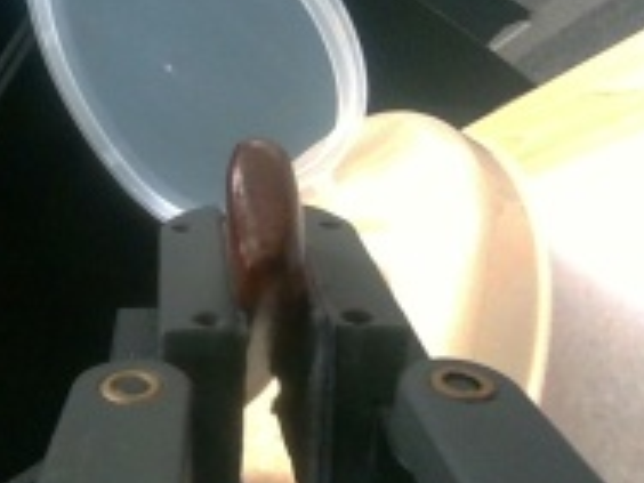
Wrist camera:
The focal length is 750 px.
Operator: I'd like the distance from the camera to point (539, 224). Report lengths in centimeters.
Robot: 18.4 cm
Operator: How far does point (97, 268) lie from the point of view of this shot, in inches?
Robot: 50.2 in
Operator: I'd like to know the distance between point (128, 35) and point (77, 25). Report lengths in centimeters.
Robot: 2.8 cm
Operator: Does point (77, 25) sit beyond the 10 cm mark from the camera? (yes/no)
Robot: Yes
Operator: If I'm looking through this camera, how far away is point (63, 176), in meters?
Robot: 1.272 m
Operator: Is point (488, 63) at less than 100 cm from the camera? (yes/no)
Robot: No
